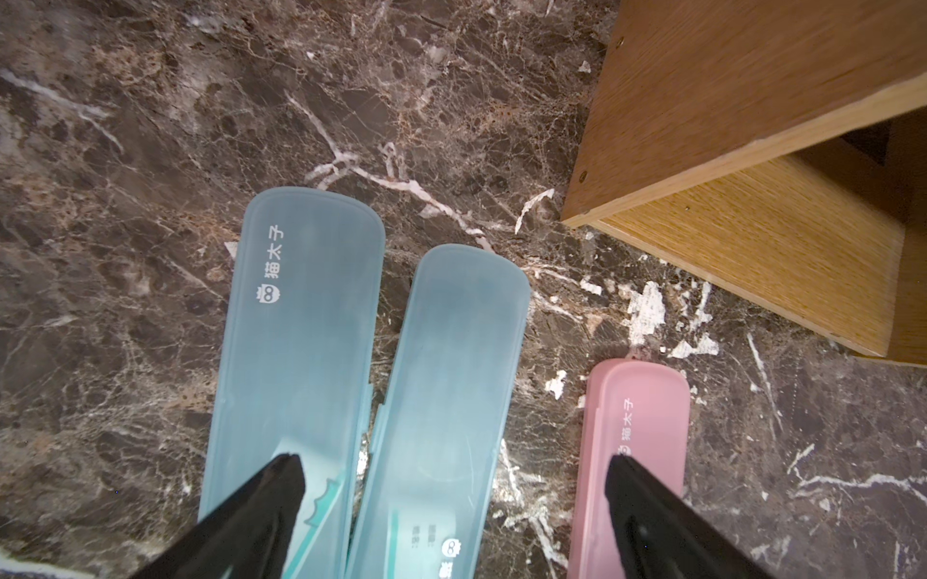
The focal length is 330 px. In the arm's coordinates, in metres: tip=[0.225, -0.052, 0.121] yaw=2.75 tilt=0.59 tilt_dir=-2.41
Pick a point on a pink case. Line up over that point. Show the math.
Pink case: at (635, 392)
Going straight down, the gripper lands at: (407, 391)
Error right in the picture ≈ 0.153 m
Error up in the picture ≈ -0.009 m
Picture right, in the arm's axes = (cos(yaw), sin(yaw)) = (cos(2.75), sin(2.75)) = (-0.924, 0.382)
Picture up, in the arm's axes = (-sin(yaw), cos(yaw)) = (-0.382, -0.924)
Move = error right × picture right + error up × picture up = 0.153 × (-0.924, 0.382) + (-0.009) × (-0.382, -0.924) = (-0.138, 0.067) m
Target = tip + move = (0.225, -0.052) + (-0.138, 0.067) = (0.087, 0.015) m
Distance to move = √((-0.138)² + 0.067²) = 0.153 m
Lined up already (within 0.02 m)? 0.153 ≥ 0.02, so no
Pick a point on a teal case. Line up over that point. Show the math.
Teal case: at (294, 392)
Going straight down, the gripper lands at: (407, 391)
Error right in the picture ≈ -0.059 m
Error up in the picture ≈ 0.002 m
Picture right, in the arm's axes = (cos(yaw), sin(yaw)) = (cos(2.75), sin(2.75)) = (-0.924, 0.382)
Picture up, in the arm's axes = (-sin(yaw), cos(yaw)) = (-0.382, -0.924)
Move = error right × picture right + error up × picture up = -0.059 × (-0.924, 0.382) + 0.002 × (-0.382, -0.924) = (0.054, -0.024) m
Target = tip + move = (0.225, -0.052) + (0.054, -0.024) = (0.279, -0.076) m
Distance to move = √(0.054² + (-0.024)²) = 0.059 m
Lined up already (within 0.02 m)? 0.059 ≥ 0.02, so no
